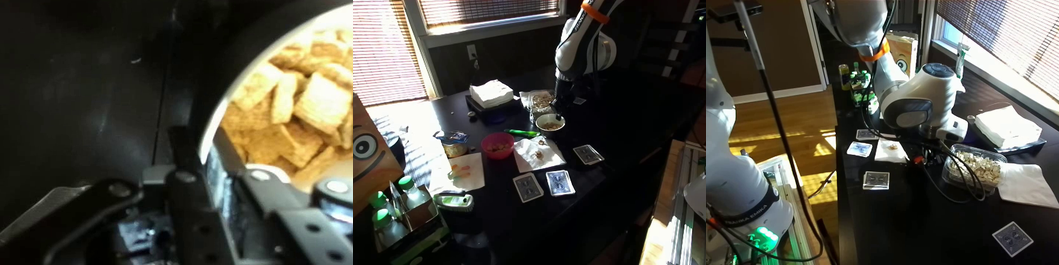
Looking through the camera, pixel (62, 45) is about 0.198 m away.
Pixel (293, 105) sits 0.211 m from the camera.
Pixel (99, 155) appears at a camera distance of 0.229 m.
